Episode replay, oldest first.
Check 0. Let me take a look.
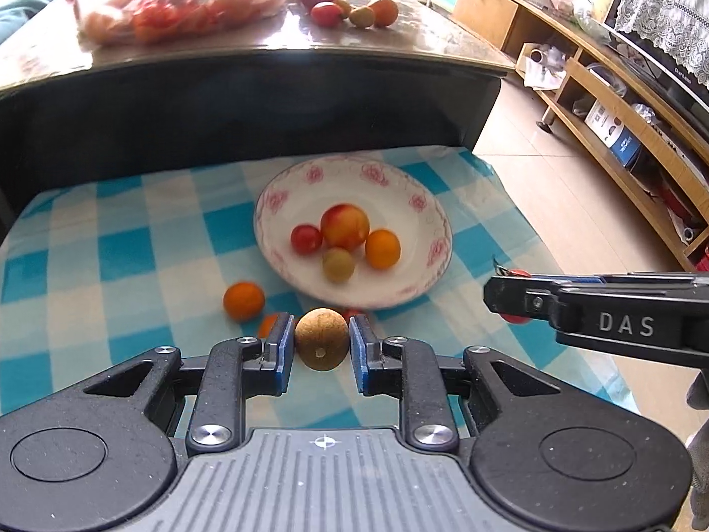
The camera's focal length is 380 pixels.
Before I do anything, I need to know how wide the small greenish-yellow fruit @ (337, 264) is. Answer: Approx. 0.028 m
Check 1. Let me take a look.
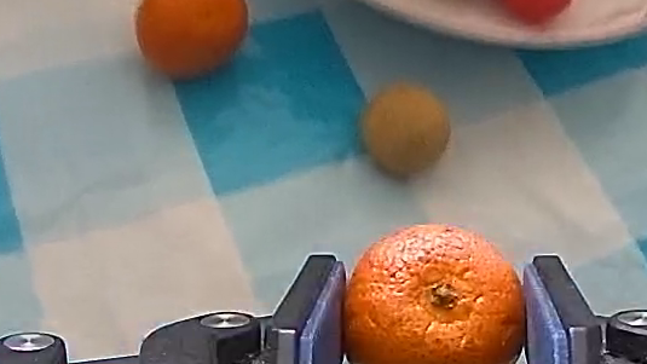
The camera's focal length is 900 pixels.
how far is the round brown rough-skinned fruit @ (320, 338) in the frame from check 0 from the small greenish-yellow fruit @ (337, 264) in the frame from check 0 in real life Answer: Approx. 0.177 m
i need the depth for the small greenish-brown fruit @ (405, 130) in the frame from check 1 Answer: Approx. 0.252 m
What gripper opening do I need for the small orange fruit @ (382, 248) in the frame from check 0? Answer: Approx. 0.033 m
